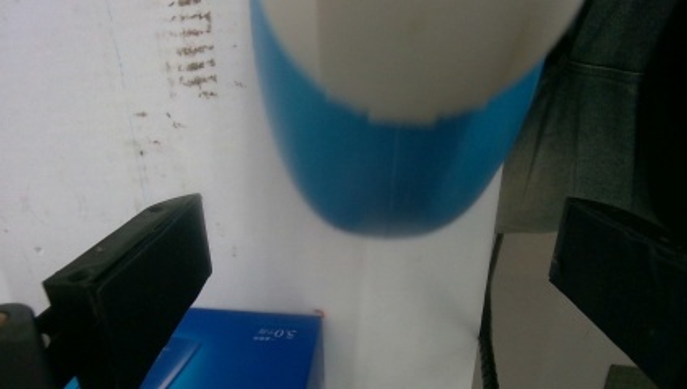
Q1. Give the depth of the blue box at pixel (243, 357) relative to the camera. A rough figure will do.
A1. The camera is 0.27 m from the blue box at pixel (243, 357).

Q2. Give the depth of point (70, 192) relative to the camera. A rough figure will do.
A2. The camera is 0.31 m from point (70, 192).

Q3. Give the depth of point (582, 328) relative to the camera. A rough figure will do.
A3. The camera is 1.00 m from point (582, 328).

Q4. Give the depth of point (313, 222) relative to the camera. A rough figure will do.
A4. The camera is 0.30 m from point (313, 222).

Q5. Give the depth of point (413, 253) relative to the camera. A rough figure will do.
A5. The camera is 0.30 m from point (413, 253).

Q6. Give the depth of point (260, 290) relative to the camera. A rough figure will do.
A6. The camera is 0.32 m from point (260, 290).

